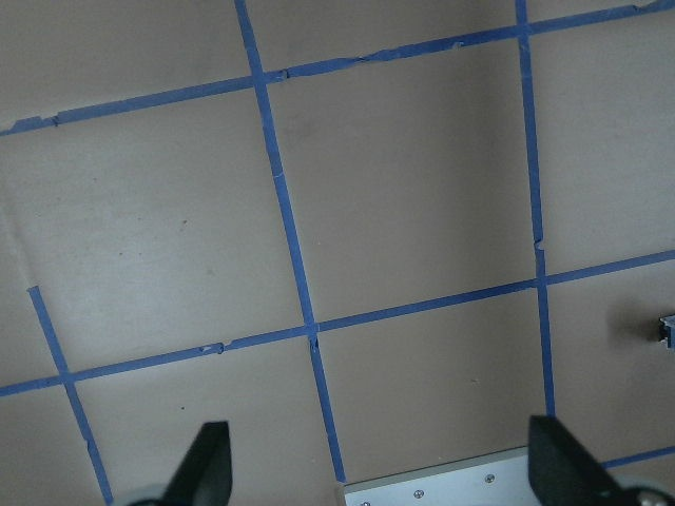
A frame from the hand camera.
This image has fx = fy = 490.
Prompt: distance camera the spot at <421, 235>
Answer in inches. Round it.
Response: 19in.

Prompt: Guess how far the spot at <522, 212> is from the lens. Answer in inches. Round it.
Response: 19in.

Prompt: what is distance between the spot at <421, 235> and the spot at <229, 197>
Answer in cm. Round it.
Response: Around 19cm, point to point.

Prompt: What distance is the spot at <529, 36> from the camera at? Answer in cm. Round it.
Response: About 44cm from the camera.

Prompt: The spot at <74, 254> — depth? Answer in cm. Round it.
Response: The depth is 46cm.

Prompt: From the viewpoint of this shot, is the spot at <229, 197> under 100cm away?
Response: yes

